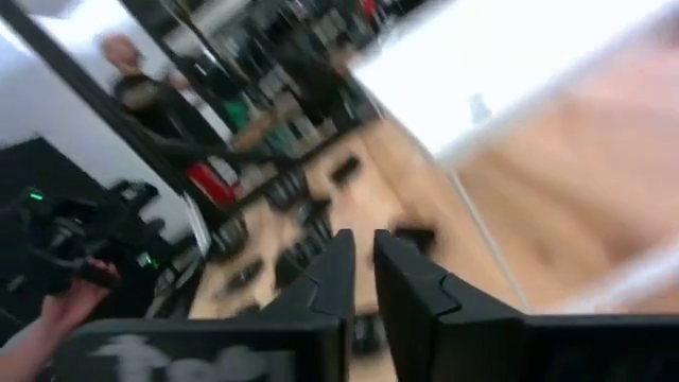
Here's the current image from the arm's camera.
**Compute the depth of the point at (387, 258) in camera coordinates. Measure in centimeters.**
Approximately 8.9 centimeters.

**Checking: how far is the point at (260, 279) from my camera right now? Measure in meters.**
Roughly 0.491 meters from the viewpoint.

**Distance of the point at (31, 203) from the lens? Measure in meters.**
Its depth is about 0.690 meters.

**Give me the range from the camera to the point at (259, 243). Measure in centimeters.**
About 58.8 centimeters.

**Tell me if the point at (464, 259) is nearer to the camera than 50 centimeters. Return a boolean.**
True

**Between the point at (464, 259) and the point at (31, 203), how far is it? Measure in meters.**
Straight line: 0.827 meters.

